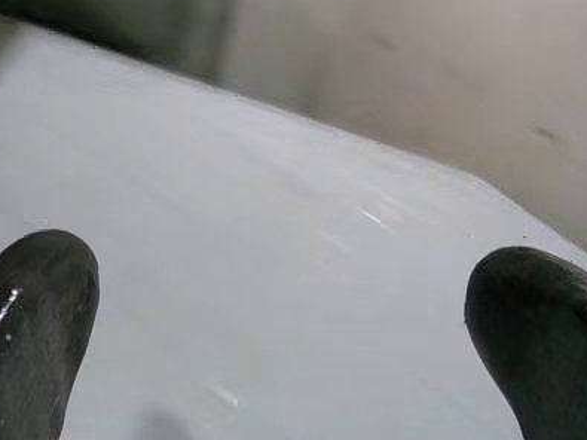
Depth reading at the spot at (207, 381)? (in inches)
roughly 9.1 inches
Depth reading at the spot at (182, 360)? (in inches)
roughly 9.3 inches
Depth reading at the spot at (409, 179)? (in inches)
roughly 31.4 inches
